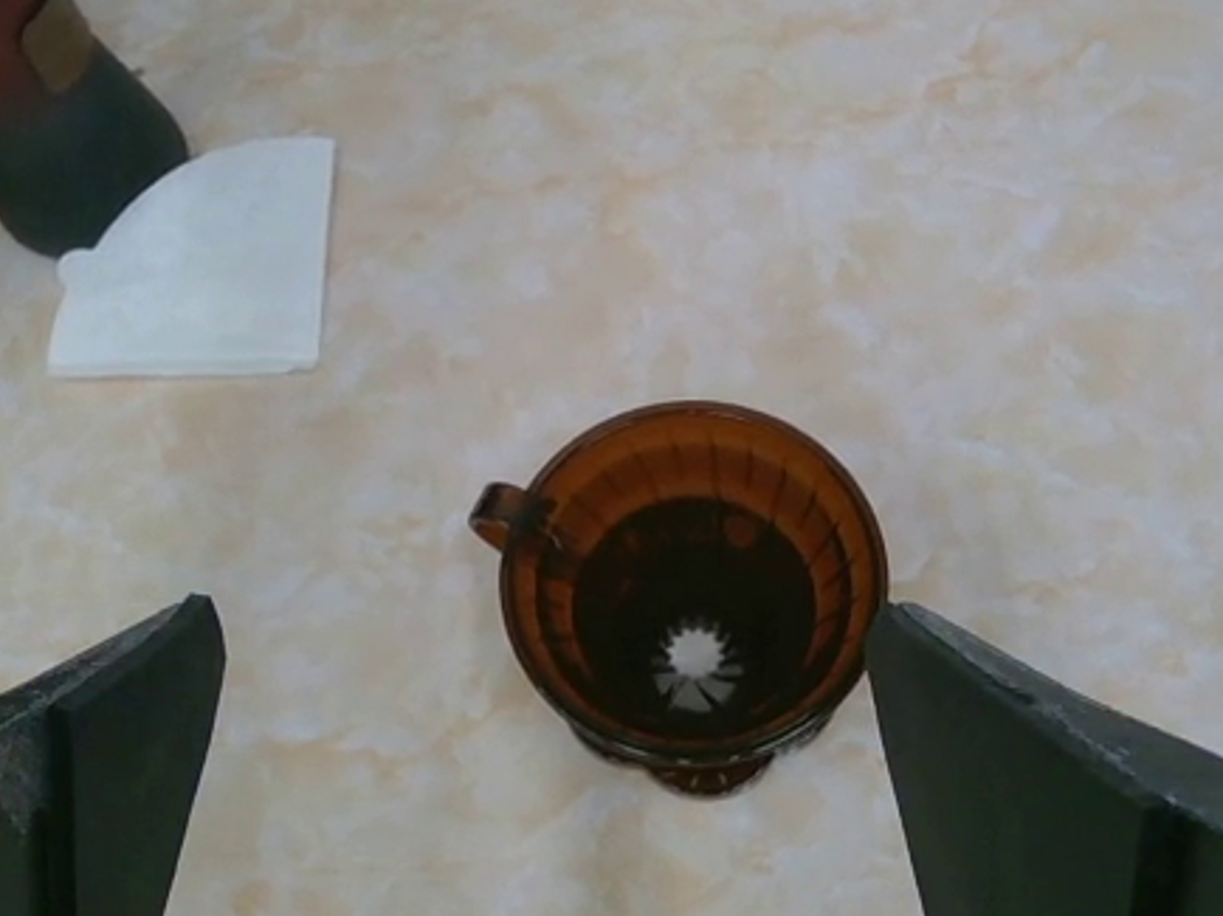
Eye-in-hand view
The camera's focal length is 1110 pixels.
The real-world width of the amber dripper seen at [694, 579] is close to 0.10 metres.
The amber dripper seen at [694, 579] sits 0.37 metres from the camera.
